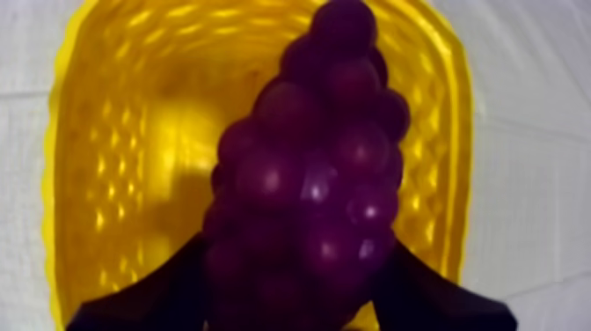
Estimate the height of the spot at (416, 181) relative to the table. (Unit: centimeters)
6.2
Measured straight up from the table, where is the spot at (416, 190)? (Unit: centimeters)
6.2
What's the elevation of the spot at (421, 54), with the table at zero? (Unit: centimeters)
7.7
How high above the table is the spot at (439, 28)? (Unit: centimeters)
9.5
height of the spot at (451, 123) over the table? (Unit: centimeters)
8.5
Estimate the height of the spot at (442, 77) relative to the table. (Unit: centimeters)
8.3
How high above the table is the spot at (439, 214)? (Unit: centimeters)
8.1
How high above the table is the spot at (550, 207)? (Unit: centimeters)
0.0
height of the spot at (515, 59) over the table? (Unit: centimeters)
0.0
